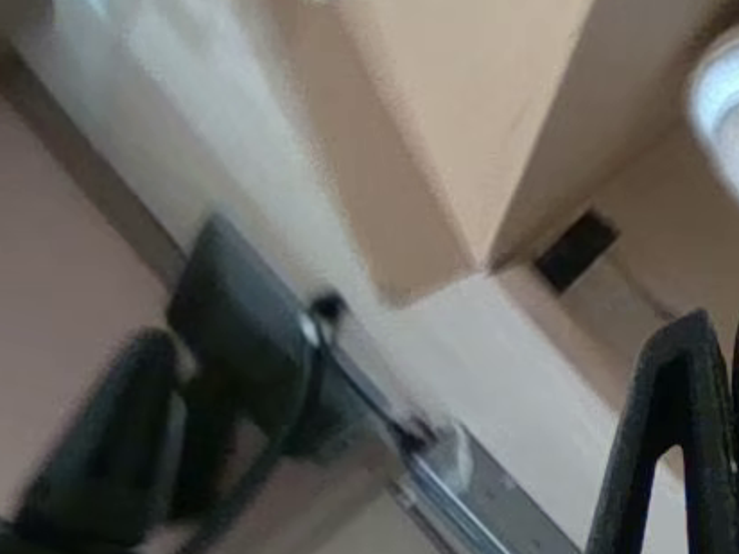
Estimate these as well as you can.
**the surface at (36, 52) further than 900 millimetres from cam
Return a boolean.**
true

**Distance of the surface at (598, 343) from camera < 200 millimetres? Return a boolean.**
false

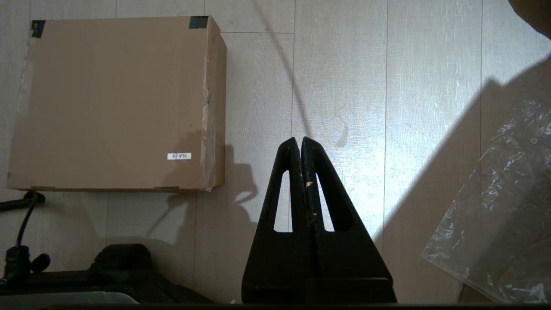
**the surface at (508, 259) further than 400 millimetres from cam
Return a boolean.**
true

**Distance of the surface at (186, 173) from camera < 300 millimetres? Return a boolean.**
false

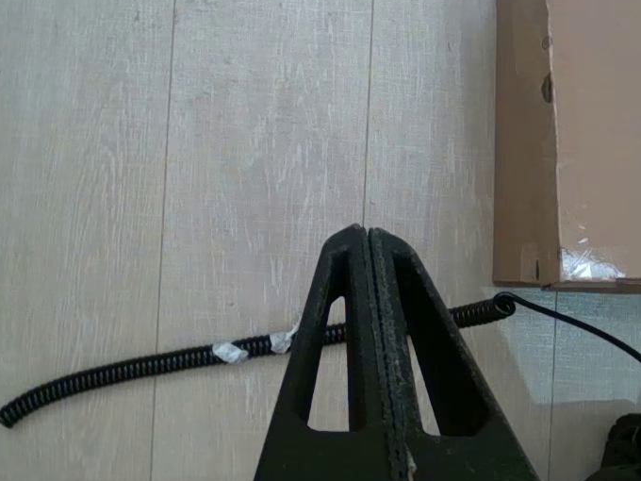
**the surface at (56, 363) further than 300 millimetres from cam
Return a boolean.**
true

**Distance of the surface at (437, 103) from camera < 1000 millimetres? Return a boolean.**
true

